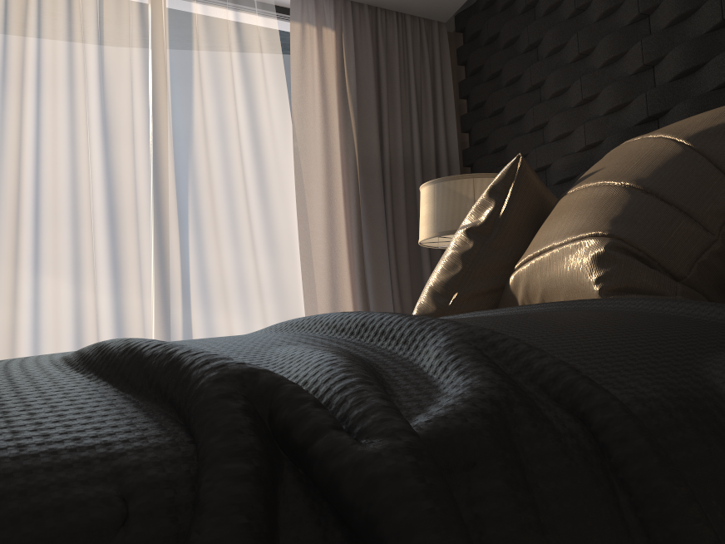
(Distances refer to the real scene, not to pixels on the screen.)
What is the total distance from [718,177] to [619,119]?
69.4 inches

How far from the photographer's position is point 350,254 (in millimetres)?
3884

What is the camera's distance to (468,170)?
4.24 metres

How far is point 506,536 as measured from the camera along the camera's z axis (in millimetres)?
270

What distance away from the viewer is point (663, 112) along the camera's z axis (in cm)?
252

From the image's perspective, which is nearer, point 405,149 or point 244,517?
point 244,517

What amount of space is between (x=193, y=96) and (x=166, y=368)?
11.3 feet

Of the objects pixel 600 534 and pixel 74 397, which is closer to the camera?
pixel 600 534

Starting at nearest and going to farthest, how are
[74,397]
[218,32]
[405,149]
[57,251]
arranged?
1. [74,397]
2. [57,251]
3. [218,32]
4. [405,149]

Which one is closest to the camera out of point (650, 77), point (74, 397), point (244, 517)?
point (244, 517)

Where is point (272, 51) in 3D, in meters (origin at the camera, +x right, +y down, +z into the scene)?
(-0.46, -1.14, 3.86)

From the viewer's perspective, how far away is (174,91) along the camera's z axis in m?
3.63

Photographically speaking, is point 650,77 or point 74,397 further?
point 650,77

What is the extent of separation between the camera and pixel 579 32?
2.98 metres

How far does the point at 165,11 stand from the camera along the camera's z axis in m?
3.65

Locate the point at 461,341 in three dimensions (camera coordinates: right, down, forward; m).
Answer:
(0.05, 0.04, 0.39)

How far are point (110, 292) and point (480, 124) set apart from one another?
6.60 feet

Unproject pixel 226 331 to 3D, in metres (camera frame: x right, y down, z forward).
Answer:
(-0.63, 0.28, 3.56)

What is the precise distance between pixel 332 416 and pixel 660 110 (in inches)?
101

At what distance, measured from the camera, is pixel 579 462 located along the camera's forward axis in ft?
0.99

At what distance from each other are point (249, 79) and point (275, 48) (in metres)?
0.24

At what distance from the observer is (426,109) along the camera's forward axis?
13.8 ft

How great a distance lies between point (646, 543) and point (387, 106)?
3888mm
